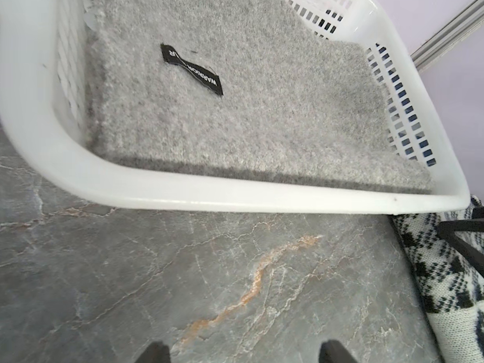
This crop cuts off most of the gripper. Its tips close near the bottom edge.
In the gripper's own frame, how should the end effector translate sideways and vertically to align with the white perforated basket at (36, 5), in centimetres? Left by 7.1 centimetres; up by 10.5 centimetres.
